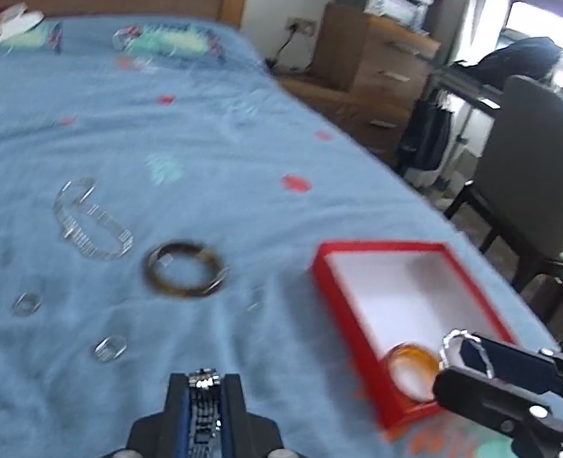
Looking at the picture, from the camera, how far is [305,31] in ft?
6.23

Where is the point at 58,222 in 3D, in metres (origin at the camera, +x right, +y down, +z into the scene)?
(-0.238, -0.013, 0.370)

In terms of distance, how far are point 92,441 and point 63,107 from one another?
652mm

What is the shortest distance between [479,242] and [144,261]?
1.92 m

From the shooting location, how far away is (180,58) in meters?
1.19

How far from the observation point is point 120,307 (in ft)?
1.01

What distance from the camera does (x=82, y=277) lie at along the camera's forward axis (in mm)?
321

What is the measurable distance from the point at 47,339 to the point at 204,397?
0.22 meters

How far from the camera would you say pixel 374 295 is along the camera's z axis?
1.416 feet

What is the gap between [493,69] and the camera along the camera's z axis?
4.278 ft

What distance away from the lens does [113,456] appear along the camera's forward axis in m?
0.07

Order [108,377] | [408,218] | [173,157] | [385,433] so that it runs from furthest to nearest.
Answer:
[408,218]
[173,157]
[385,433]
[108,377]

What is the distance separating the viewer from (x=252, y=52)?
143.2 centimetres

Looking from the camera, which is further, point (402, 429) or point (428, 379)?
point (428, 379)

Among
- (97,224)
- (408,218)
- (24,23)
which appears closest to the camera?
(97,224)

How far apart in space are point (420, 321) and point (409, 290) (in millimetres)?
50

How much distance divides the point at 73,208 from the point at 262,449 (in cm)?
40.2

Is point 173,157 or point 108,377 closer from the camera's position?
point 108,377

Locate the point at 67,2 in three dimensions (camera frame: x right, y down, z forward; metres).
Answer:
(-0.839, -1.017, 1.274)

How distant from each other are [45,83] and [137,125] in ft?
1.20

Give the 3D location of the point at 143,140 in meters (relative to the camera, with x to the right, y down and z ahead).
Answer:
(-0.218, -0.149, 0.595)

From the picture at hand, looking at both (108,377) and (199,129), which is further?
(199,129)

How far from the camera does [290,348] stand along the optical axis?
327 millimetres
